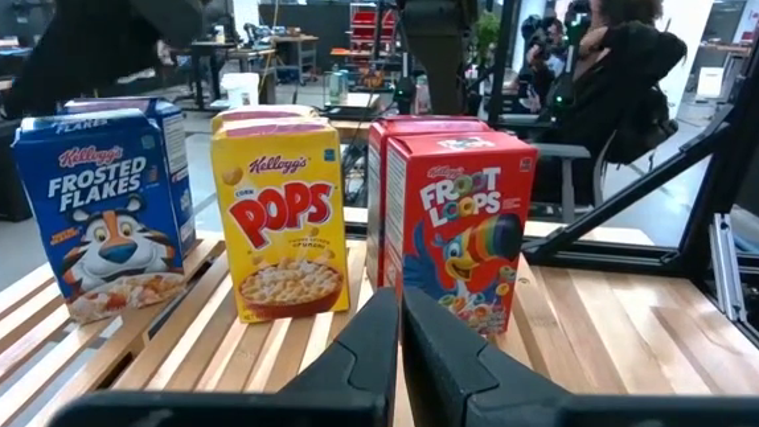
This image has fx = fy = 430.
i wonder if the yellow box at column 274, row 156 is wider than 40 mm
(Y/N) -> Y
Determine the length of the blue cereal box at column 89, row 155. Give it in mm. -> 130
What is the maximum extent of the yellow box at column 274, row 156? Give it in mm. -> 125
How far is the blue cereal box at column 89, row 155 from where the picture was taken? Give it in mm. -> 247
